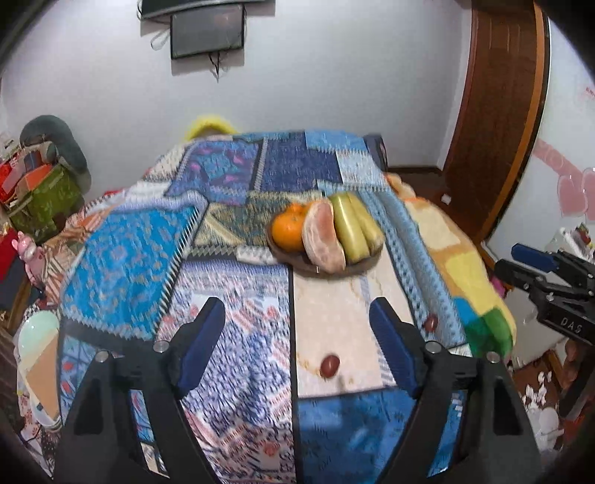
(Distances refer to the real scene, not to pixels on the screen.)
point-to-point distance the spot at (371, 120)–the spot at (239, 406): 175 centimetres
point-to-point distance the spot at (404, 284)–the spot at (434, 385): 30 centimetres
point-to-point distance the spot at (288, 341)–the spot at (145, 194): 43 centimetres
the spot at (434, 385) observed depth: 5 centimetres
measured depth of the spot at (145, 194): 42 centimetres
